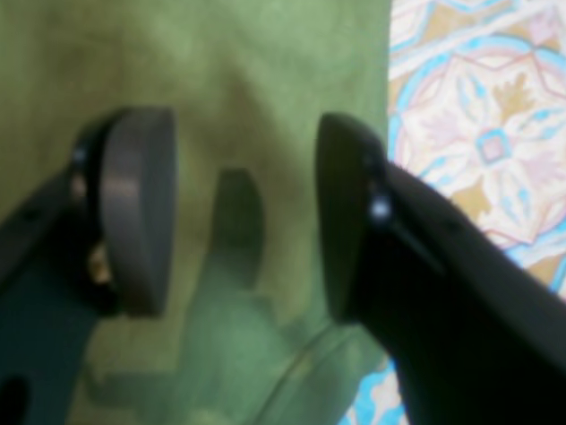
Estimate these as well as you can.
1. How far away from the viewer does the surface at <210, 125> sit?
19.3 centimeters
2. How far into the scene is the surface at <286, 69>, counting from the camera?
19.3 centimeters
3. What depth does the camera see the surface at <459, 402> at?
7.4 centimeters
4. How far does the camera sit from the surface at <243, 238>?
20.0 centimeters
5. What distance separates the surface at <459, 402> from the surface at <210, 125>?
14.4 centimeters
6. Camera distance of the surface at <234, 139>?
19.5 centimeters
